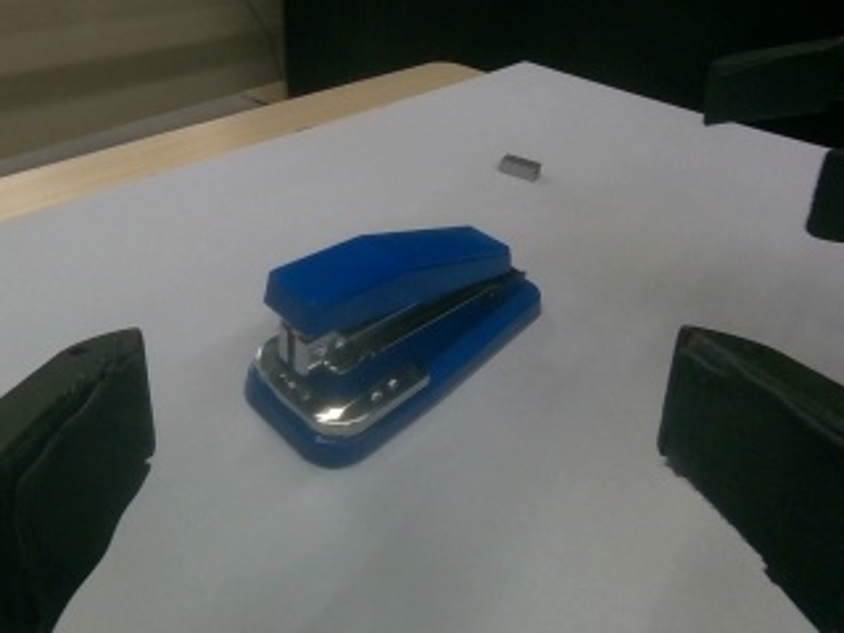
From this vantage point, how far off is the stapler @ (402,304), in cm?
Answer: I'd say 19.7 cm.
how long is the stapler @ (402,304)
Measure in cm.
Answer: close to 11.3 cm
